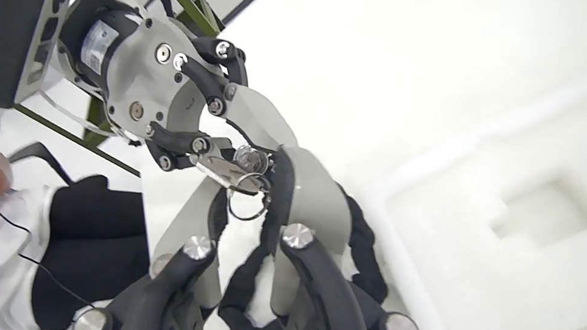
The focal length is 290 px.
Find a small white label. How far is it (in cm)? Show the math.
Location: (99, 38)
Opposite edges: (88, 66), (107, 24)
Size in pixels = sqrt((107 - 88)**2 + (66 - 24)**2) = 46 px
Real size ~ 3.0 cm
Distance from the camera = focal length * real size / size in pixels = 290 * 3.0 / 46 = 18.9 cm
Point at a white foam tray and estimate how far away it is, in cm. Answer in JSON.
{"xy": [519, 235], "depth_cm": 18.0}
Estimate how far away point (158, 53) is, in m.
0.177
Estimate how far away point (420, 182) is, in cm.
22.2
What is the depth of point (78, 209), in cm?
76.0
